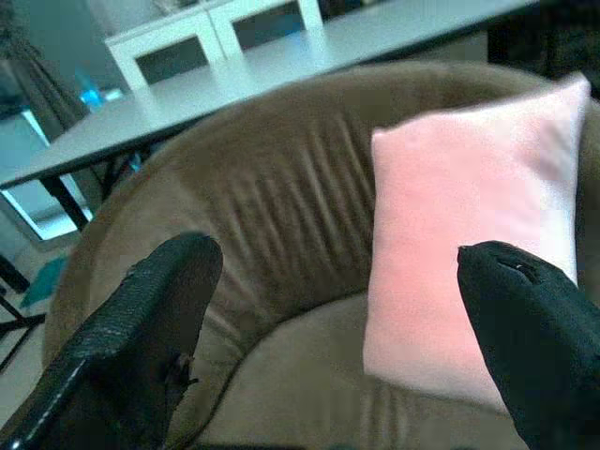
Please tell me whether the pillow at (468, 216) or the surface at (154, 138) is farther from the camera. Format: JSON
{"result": "surface at (154, 138)"}
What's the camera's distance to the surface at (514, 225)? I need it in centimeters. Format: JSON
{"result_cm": 45.8}
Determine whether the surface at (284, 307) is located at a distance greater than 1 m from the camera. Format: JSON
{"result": false}
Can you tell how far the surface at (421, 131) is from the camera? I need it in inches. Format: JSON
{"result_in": 20.4}
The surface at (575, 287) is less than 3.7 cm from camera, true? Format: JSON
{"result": false}
